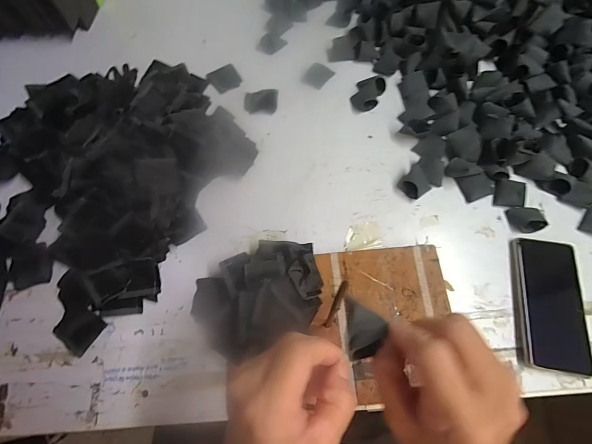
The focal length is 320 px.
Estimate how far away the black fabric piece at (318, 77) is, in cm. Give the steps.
Edges: (325, 65), (309, 85)
Real span ≈ 4.3 cm
Span in the image = √((325 − 309)² + (85 − 65)²) = 26 px
Distance from the camera = focal length × real span ÷ span in the image = 320 × 4.3 ÷ 26 = 52.9 cm
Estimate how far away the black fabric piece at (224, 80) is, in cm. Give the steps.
Edges: (209, 83), (237, 70)
Real span ≈ 5.3 cm
Span in the image = √((237 − 209)² + (83 − 70)²) = 31 px
Distance from the camera = focal length × real span ÷ span in the image = 320 × 5.3 ÷ 31 = 54.7 cm
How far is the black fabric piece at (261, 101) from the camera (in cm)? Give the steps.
Edges: (243, 101), (277, 101)
Real span ≈ 5.6 cm
Span in the image = 277 − 243 = 34 px
Distance from the camera = focal length × real span ÷ span in the image = 320 × 5.6 ÷ 34 = 52.7 cm
